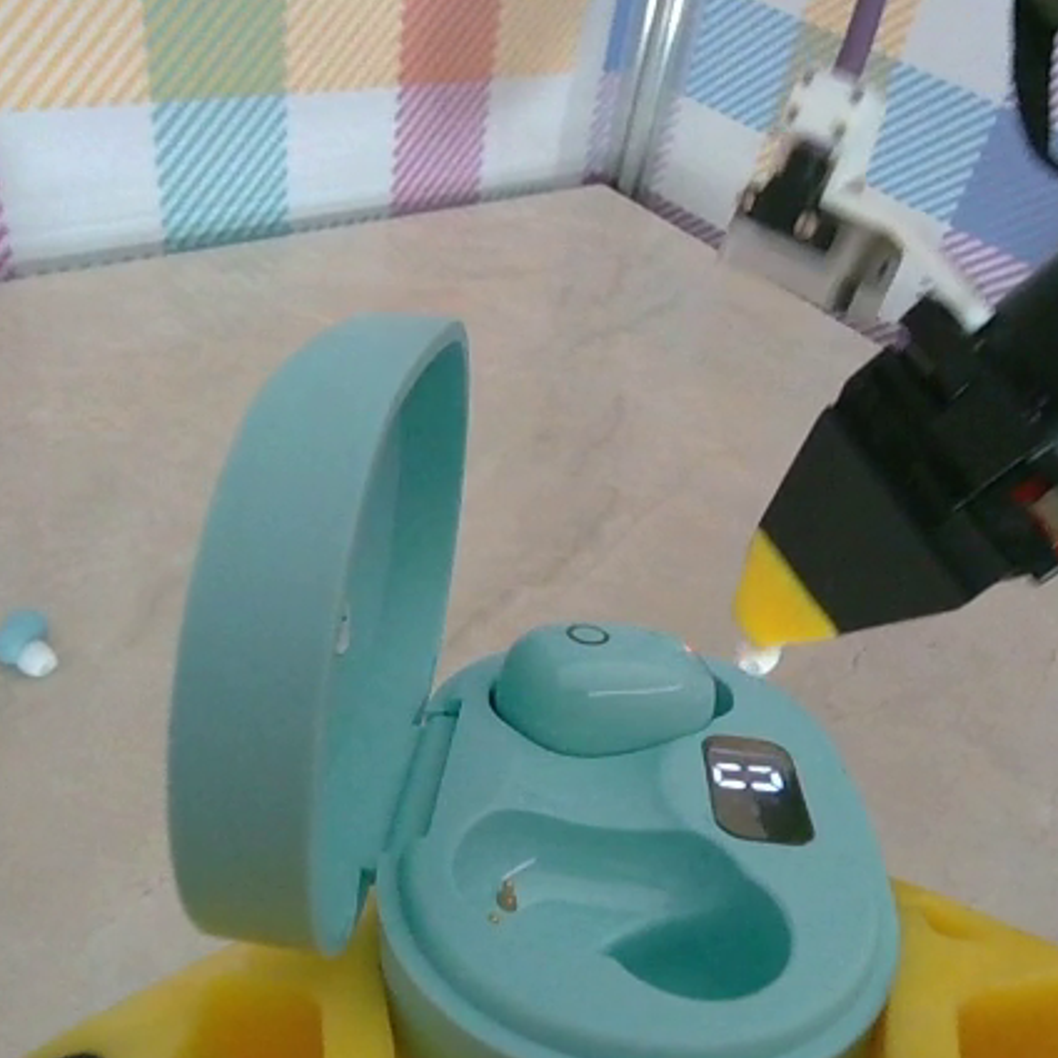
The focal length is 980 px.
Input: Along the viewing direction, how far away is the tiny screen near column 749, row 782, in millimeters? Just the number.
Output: 85
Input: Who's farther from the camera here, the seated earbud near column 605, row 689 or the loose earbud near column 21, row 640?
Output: loose earbud
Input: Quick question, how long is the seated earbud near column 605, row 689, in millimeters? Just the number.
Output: 21
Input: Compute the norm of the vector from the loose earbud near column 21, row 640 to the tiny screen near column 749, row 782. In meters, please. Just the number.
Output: 0.340
